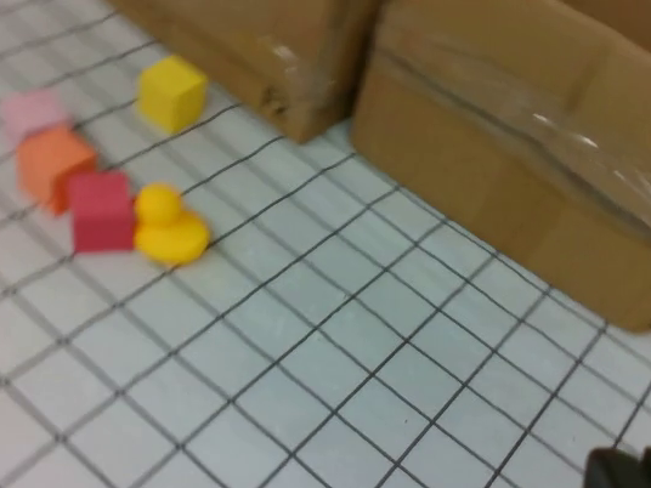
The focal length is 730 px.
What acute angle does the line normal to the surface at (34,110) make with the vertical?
5°
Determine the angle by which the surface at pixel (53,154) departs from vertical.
85°
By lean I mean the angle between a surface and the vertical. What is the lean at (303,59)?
3°
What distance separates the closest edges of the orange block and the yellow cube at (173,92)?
8 centimeters
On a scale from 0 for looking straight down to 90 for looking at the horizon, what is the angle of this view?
44°
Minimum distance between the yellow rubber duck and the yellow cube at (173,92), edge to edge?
10 centimeters
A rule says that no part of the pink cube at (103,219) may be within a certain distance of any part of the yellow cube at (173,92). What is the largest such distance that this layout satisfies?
9 centimeters
